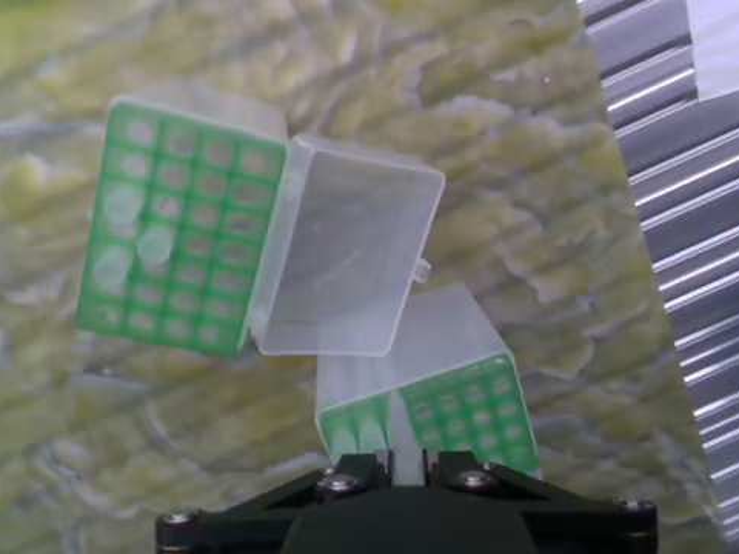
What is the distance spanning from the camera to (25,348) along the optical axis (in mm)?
518

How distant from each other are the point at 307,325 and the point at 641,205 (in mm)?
273

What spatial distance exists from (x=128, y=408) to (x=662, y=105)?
45.7cm

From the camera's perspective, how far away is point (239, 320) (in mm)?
381

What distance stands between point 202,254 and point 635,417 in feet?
1.367

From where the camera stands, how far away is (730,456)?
2.062 feet

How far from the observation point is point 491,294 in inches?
21.15

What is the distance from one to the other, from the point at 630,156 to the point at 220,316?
32.2cm

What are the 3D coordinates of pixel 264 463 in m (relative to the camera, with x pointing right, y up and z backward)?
(-0.085, -0.152, -0.577)

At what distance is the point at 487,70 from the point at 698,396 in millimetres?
348

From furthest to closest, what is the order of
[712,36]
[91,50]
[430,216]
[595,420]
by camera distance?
[595,420] > [712,36] > [91,50] > [430,216]

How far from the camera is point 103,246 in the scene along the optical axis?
35.4 cm

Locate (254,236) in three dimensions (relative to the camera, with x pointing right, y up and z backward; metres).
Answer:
(-0.059, 0.021, -0.364)

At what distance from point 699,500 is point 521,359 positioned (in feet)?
0.817

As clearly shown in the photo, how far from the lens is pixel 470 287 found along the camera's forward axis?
0.533 meters

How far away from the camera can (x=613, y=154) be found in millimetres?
503

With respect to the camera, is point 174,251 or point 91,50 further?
point 91,50

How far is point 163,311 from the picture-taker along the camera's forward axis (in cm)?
37.4

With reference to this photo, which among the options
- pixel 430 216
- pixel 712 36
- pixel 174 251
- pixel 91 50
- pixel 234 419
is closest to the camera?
pixel 174 251

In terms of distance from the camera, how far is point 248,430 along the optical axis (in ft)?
1.847

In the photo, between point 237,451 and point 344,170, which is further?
point 237,451

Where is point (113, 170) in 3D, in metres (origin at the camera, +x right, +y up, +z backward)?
(-0.122, 0.051, -0.343)

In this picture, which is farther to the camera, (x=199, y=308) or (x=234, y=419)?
(x=234, y=419)
